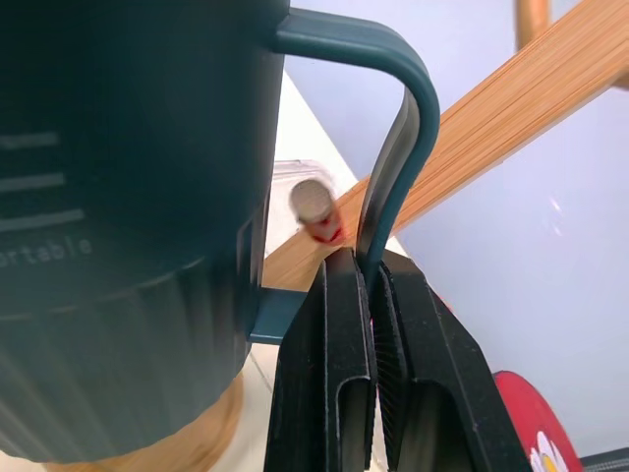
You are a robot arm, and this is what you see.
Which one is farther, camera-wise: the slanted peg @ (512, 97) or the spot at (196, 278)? the slanted peg @ (512, 97)
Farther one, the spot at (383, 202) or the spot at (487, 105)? the spot at (487, 105)
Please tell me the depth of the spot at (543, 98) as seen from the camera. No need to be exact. 11 cm
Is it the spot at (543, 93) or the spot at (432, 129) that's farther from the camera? the spot at (543, 93)
